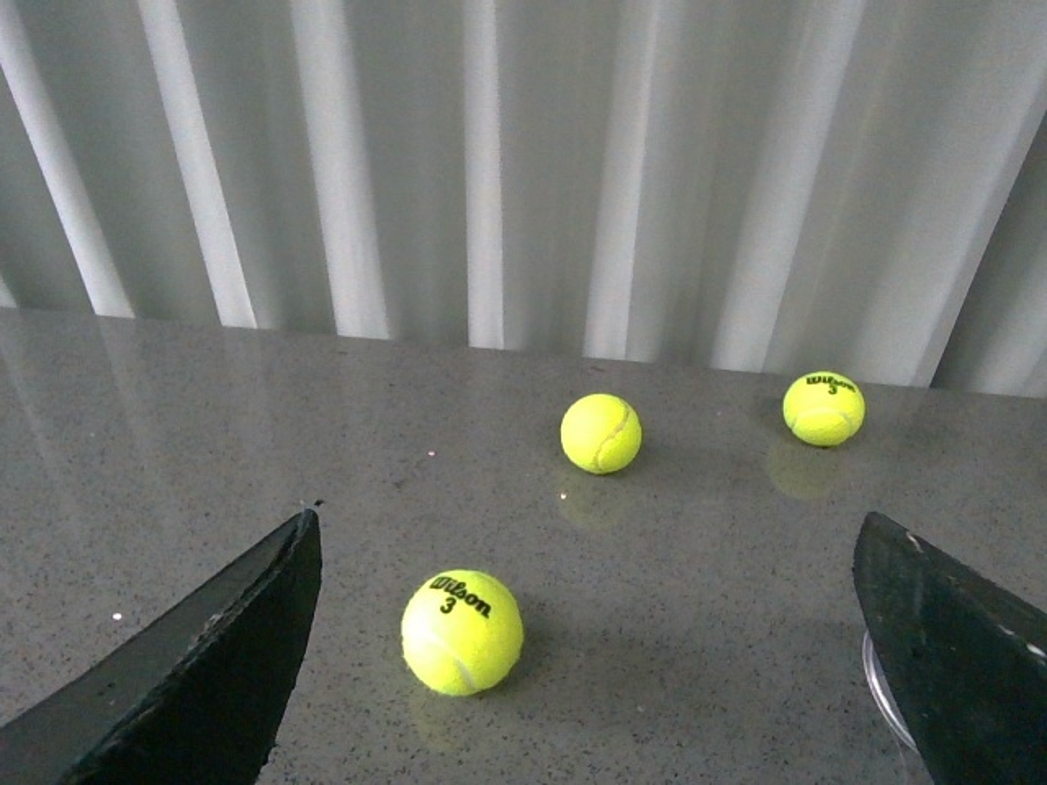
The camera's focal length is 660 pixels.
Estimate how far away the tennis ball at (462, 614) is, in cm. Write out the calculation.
Actual span ~ 6.7 cm
Edges: (462, 569), (462, 695)
Apparent span = 695 - 569 = 126 px
Depth = focal length * actual span / apparent span = 660 * 6.7 / 126 = 35.1 cm
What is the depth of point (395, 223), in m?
0.69
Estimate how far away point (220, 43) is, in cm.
61.5
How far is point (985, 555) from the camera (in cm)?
48.7
